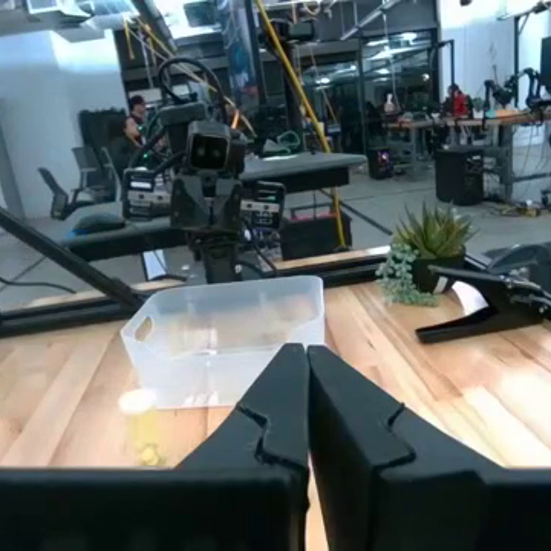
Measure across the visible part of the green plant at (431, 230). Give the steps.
True size: about 9.1 cm
Edges: (404, 217), (464, 247)
Size in pixels = sqrt((464 - 404)^2 + (247 - 217)^2) = 67 px
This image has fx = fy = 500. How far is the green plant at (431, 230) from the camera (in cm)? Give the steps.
Depth = focal length * true size / size in pixels = 500 * 9.1 / 67 = 67.9 cm
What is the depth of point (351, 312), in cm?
65.8
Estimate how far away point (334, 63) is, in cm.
466.6
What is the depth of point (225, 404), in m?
0.476
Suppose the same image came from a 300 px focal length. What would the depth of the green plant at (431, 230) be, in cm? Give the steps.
Depth = focal length * true size / size in pixels = 300 * 9.1 / 67 = 40.7 cm
